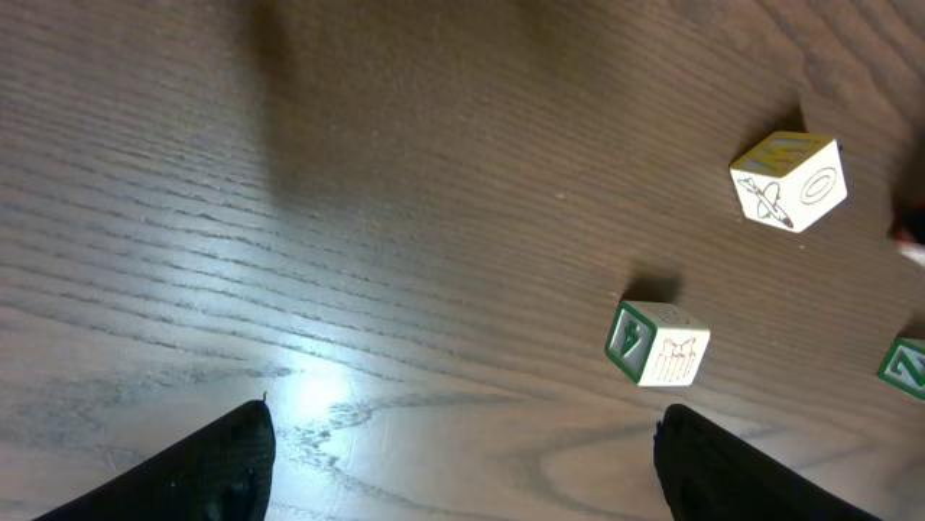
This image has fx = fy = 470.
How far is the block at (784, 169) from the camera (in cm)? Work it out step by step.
Physical size ≈ 4.2 cm
Edge pixels: (763, 140), (819, 217)
Apparent size = √((819 - 763)² + (217 - 140)²) = 95 px
Depth = focal length × physical size / apparent size = 470 × 4.2 / 95 = 20.8 cm
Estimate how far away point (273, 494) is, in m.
0.208
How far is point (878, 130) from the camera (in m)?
0.237
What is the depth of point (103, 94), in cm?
14.2
